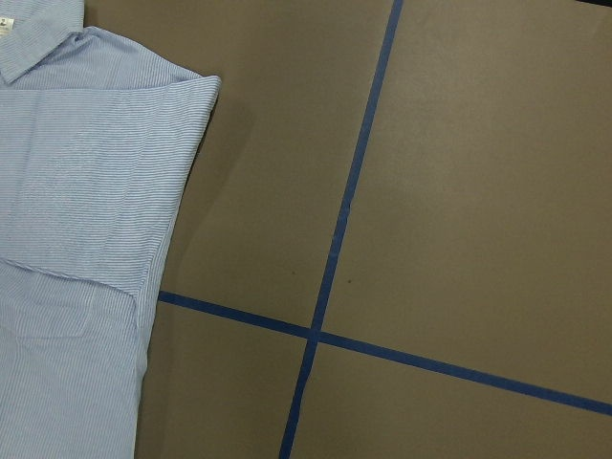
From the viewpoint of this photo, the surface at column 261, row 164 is 446mm away.
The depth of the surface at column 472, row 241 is 425mm.
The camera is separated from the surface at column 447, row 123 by 446mm.
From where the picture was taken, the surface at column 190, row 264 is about 431mm away.
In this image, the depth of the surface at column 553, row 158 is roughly 437mm.
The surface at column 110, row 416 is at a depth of 406mm.
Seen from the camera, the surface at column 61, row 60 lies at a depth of 474mm.
